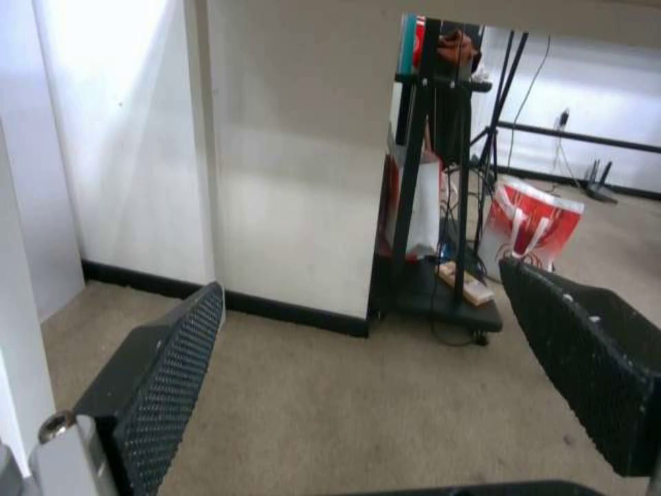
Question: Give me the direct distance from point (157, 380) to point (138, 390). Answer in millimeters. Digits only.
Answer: 6

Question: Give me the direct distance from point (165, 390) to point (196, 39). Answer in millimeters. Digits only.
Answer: 813

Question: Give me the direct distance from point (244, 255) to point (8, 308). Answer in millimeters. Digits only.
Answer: 599

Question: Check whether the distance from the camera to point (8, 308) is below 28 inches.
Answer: Yes

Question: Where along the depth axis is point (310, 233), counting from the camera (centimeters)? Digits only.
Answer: 91.0

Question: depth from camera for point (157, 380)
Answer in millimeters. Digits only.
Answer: 77

